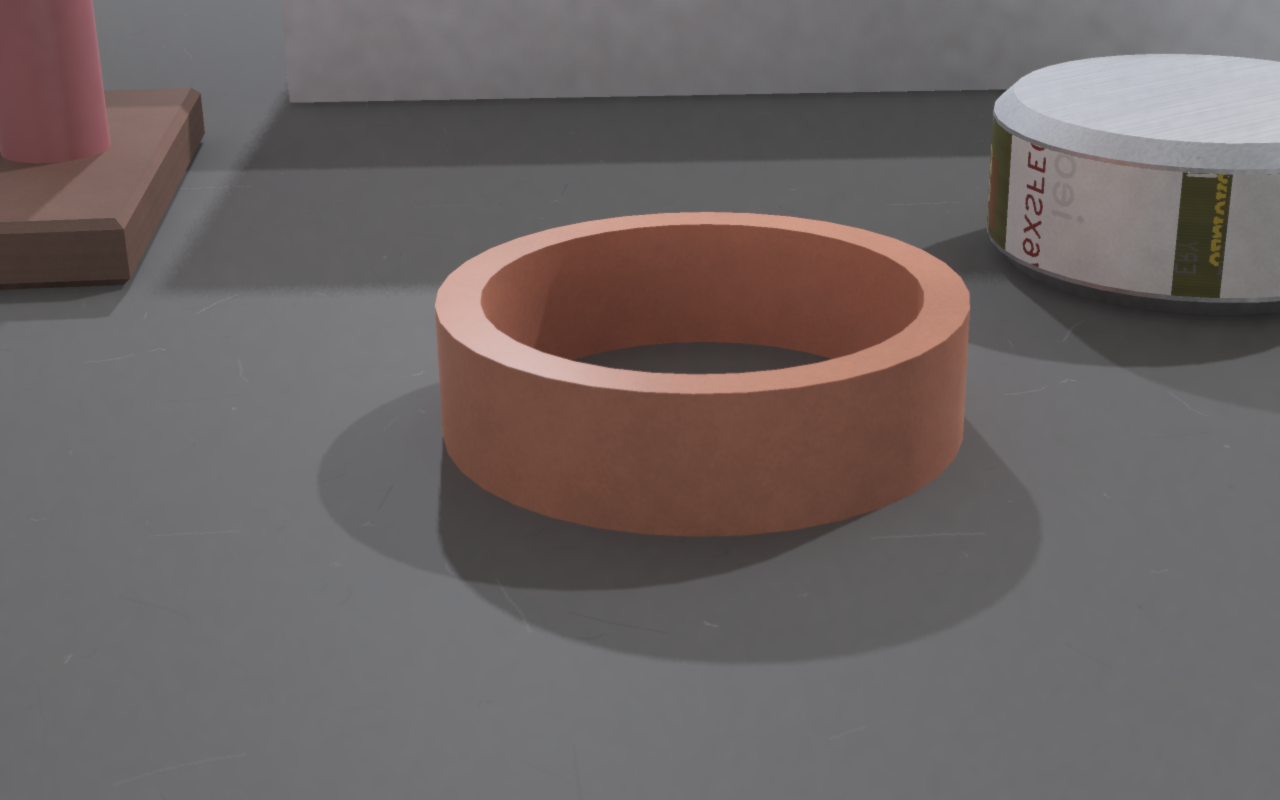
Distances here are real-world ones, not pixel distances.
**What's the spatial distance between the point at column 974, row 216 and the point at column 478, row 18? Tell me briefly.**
Roughly 17.1cm.

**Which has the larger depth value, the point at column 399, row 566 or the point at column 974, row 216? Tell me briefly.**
The point at column 974, row 216 lies farther out.

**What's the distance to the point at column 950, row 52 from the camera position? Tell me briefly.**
55.0cm, roughly.

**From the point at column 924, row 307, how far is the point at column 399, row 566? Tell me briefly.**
9.8cm

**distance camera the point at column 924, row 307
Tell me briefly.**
The point at column 924, row 307 sits about 32.0cm away.

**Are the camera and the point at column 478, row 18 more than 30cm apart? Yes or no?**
yes

